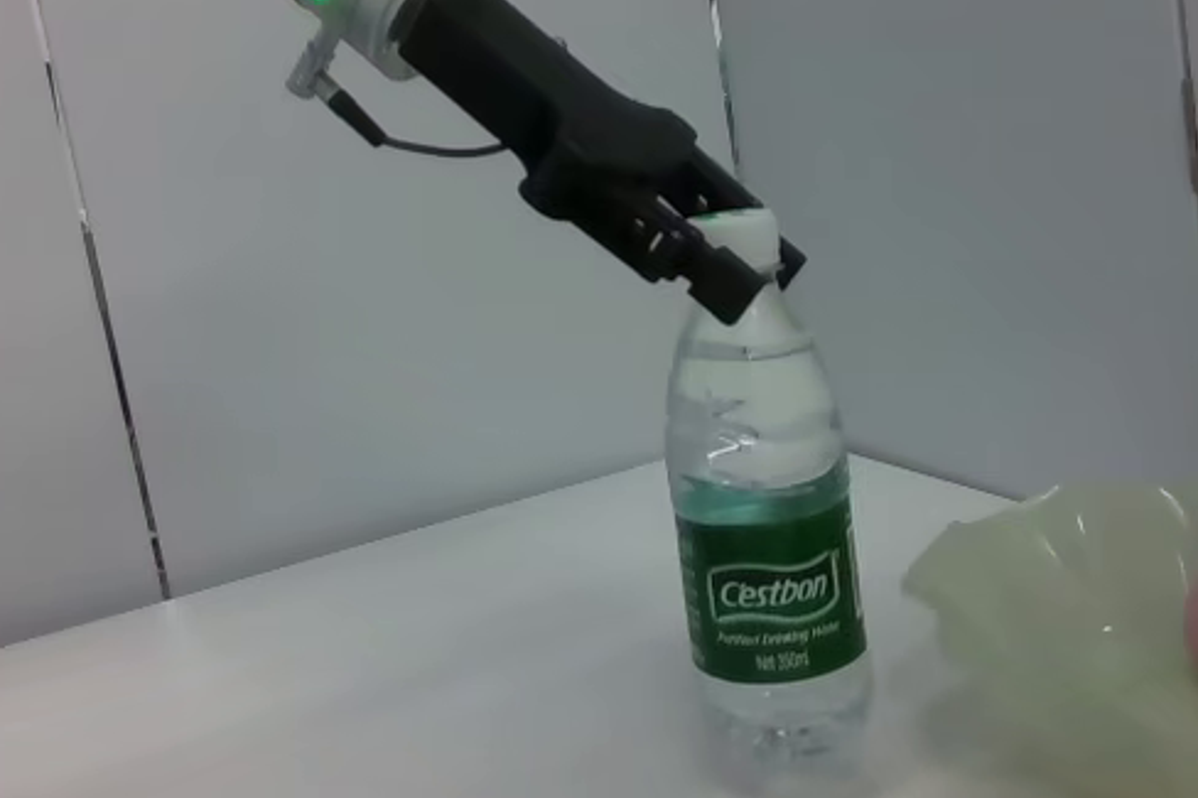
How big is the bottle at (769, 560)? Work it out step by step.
Real size ≈ 15.4 cm
Opposite edges: (738, 322), (798, 770)
Size in the image = √((798 - 738)² + (770 - 322)²) = 452 px
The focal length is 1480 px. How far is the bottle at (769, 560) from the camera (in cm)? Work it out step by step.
Depth = focal length · real size / size in the image = 1480 · 15.4 / 452 = 50.4 cm
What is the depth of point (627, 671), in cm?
64.2
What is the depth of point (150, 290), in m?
0.839
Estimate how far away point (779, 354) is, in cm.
48.5
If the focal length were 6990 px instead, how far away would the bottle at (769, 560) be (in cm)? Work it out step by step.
Depth = focal length · real size / size in the image = 6990 · 15.4 / 452 = 238.2 cm
